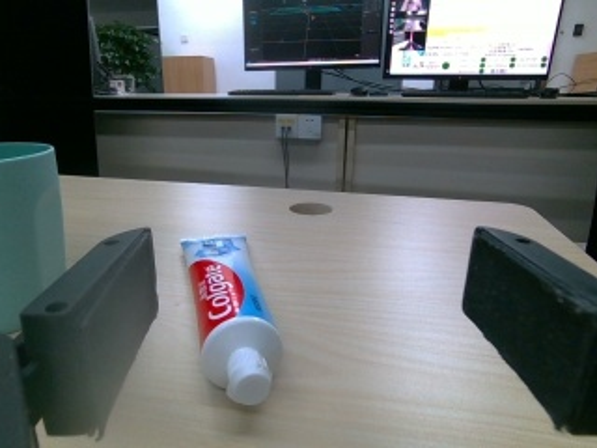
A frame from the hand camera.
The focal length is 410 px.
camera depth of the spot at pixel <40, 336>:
0.060 m
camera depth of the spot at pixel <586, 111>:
1.018 m
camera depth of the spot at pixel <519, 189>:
1.453 m
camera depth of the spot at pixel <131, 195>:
0.514 m
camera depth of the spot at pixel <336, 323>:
0.247 m
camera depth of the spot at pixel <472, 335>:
0.238 m
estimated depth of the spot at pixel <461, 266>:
0.330 m
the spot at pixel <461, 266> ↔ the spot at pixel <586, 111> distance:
0.945 m
